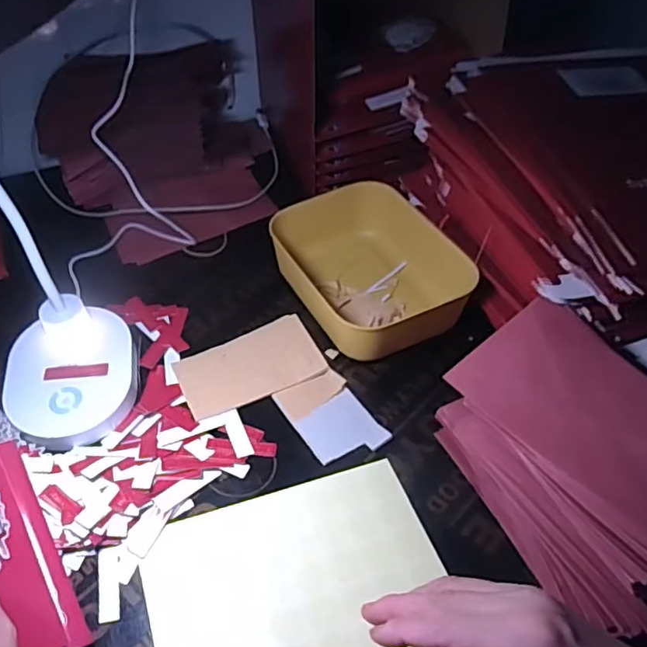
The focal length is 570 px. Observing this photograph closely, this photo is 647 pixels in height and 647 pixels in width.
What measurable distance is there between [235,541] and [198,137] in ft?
1.636

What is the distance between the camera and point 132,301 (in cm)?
59.2

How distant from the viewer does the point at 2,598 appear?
0.328 meters

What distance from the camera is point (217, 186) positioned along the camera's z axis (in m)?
0.730

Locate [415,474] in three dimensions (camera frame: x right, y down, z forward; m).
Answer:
(0.073, 0.124, 0.460)

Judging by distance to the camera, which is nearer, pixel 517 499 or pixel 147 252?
pixel 517 499

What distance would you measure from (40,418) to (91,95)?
1.358ft

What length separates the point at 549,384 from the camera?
41.6cm

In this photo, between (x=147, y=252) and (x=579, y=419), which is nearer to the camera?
(x=579, y=419)

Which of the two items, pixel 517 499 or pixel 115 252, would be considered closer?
pixel 517 499

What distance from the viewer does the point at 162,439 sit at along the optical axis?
46.7 centimetres

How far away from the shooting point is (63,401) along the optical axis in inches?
18.71

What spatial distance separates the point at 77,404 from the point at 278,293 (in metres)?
0.231

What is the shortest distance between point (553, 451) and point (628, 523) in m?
0.061

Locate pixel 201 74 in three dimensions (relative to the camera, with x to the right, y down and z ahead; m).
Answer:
(-0.148, -0.284, 0.718)

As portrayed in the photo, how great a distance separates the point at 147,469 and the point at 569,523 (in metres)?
0.308

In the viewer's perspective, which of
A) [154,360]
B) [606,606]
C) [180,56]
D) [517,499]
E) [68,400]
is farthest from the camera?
[180,56]

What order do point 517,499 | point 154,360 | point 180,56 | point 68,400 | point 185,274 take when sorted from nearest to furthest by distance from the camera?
point 517,499 → point 68,400 → point 154,360 → point 185,274 → point 180,56

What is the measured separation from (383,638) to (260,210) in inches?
20.21

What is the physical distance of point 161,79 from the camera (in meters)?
0.694

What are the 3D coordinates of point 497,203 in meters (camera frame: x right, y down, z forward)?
(0.127, -0.085, 0.479)

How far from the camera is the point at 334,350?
0.548 metres

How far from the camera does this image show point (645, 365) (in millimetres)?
456
